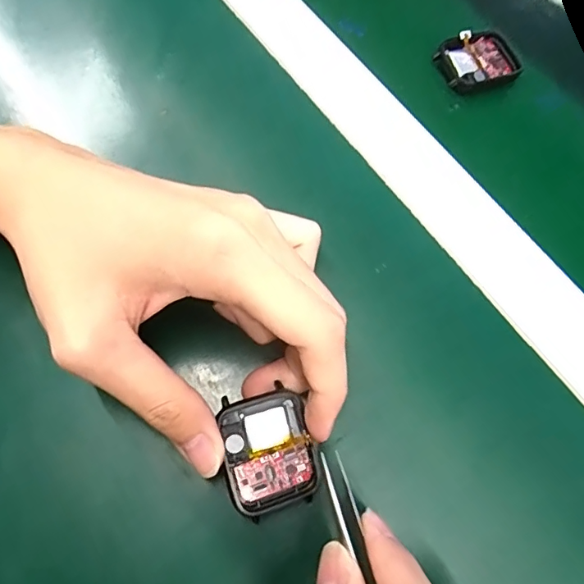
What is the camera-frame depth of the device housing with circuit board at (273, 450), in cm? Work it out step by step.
Edge pixels: (225, 395), (255, 521)
Actual size across the view ≈ 5.2 cm
Apparent size = sqrt((255 - 225)^2 + (521 - 395)^2) = 130 px
Focal length ≈ 480 px
Depth = focal length * actual size / apparent size = 480 * 5.2 / 130 = 19.2 cm
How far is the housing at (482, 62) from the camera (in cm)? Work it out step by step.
Edge pixels: (445, 81), (507, 43)
Actual size across the view ≈ 4.4 cm
Apparent size = sqrt((507 - 445)^2 + (81 - 43)^2) = 73 px
Depth = focal length * actual size / apparent size = 480 * 4.4 / 73 = 28.9 cm
